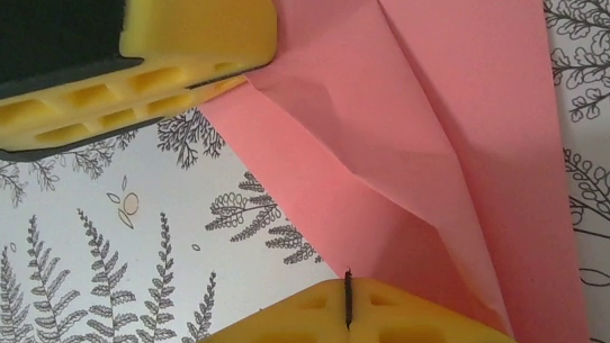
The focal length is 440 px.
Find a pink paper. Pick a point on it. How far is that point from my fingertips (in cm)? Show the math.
Where the fingertips would meet: pixel (348, 300), depth: about 9.3 cm
Pink paper: pixel (398, 128), depth: about 10.3 cm
Ahead = object depth - fingertip depth = 10.3 - 9.3 = 1.0 cm
Right of the fingertips: about 1.2 cm
Down from the fingertips: about -3.7 cm
Straight-line distance = sqrt(ahead^2 + right^2 + down^2) = sqrt(1.0^2 + 1.2^2 + (-3.7)^2) = 4.0 cm
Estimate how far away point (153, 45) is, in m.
0.076
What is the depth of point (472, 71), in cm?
10.0
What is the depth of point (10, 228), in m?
0.175
